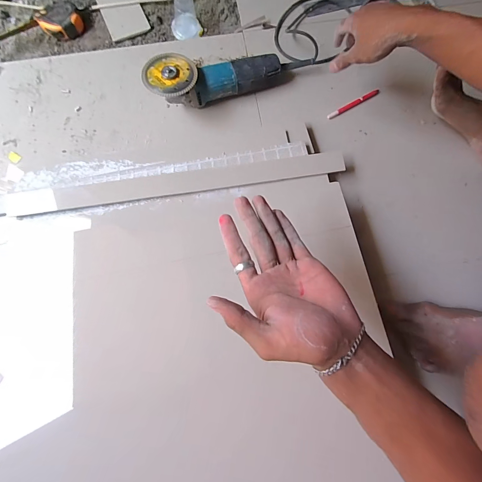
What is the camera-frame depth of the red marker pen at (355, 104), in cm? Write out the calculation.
Edges: (327, 118), (379, 90)
Physical size parallel to the image plane ≈ 12.6 cm
Size in the image = √((379 − 327)² + (118 − 90)²) = 59 px
Focal length ≈ 300 px
Distance from the camera = focal length × physical size / size in the image = 300 × 12.6 / 59 = 64.1 cm
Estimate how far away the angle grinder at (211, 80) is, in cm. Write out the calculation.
Edges: (141, 80), (278, 81)
Physical size parallel to the image plane ≈ 27.8 cm
Size in the image = √((278 − 141)² + (81 − 80)²) = 137 px
Distance from the camera = focal length × physical size / size in the image = 300 × 27.8 / 137 = 60.9 cm
